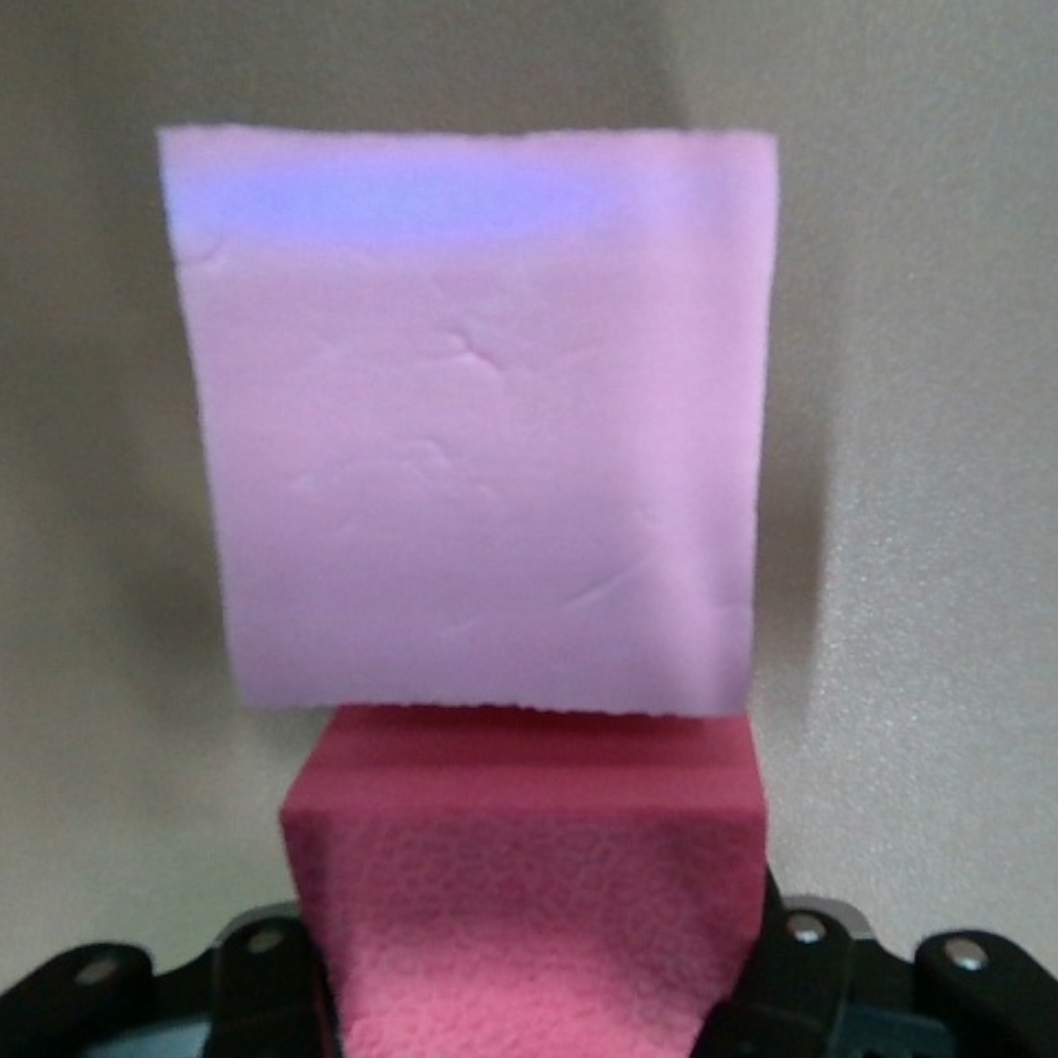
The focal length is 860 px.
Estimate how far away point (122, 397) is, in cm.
15.2
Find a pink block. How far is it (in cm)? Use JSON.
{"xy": [530, 882], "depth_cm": 10.5}
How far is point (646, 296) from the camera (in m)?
0.09
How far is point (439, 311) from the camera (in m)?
0.09
